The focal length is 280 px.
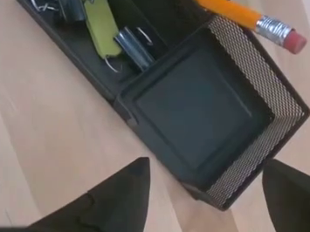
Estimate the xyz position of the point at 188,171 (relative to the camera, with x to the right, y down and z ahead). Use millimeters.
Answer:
(27, 45, 229)

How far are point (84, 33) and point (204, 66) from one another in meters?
0.097

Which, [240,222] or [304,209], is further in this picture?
[240,222]

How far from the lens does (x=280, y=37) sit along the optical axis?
0.111 meters

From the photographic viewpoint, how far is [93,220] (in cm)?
6.2

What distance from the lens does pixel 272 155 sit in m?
0.198

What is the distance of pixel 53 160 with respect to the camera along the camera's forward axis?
212mm

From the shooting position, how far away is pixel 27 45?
0.706 ft

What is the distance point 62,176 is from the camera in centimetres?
21.2

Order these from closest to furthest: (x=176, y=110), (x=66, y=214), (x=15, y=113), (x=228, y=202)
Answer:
(x=66, y=214), (x=228, y=202), (x=15, y=113), (x=176, y=110)

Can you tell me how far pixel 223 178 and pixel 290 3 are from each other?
0.601 ft

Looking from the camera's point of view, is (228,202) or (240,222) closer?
(228,202)

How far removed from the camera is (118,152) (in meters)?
0.222

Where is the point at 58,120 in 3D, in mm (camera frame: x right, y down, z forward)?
(-69, 4, 215)

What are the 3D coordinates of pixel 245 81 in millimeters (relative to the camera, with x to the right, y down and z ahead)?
(81, -31, 248)

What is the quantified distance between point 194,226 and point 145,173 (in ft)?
0.517

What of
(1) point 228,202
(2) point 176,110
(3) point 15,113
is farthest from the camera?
(2) point 176,110

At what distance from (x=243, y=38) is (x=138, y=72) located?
0.084 metres

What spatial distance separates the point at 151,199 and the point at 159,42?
126 mm

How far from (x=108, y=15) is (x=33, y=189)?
13.7 cm

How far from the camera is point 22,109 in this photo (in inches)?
8.30

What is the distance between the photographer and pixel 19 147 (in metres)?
0.208
